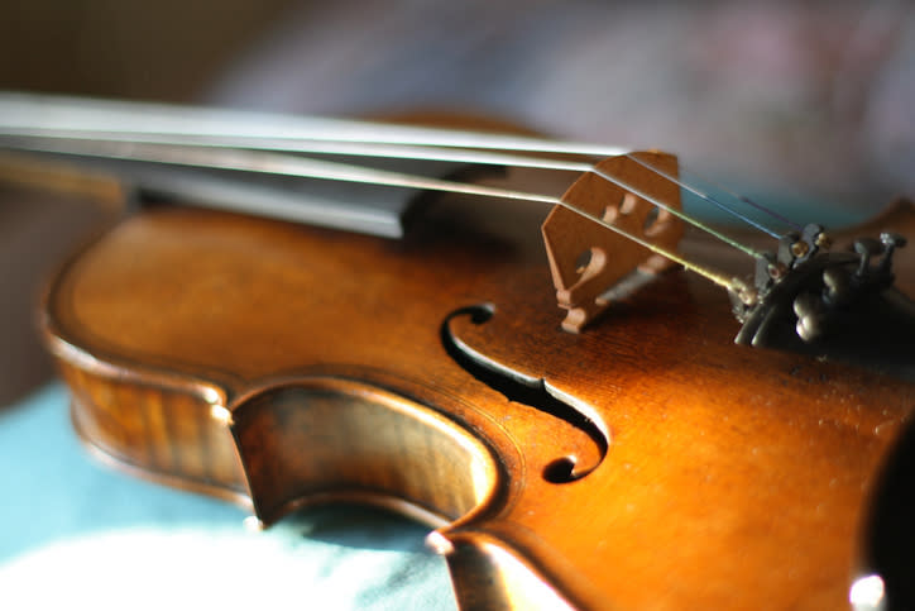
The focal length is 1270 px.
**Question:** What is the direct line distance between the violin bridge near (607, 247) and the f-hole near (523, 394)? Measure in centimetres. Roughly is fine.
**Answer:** 4 cm

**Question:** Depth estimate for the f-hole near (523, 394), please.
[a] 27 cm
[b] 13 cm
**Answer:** a

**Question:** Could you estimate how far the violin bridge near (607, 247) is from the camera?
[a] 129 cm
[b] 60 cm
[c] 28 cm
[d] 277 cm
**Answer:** c

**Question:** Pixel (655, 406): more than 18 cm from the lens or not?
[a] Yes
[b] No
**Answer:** a

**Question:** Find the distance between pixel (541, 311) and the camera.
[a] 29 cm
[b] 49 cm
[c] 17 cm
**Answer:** a

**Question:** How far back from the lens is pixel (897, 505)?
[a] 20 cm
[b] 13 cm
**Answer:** a

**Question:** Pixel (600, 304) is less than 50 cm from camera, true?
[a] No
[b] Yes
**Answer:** b

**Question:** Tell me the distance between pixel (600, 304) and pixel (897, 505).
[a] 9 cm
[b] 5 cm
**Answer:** a

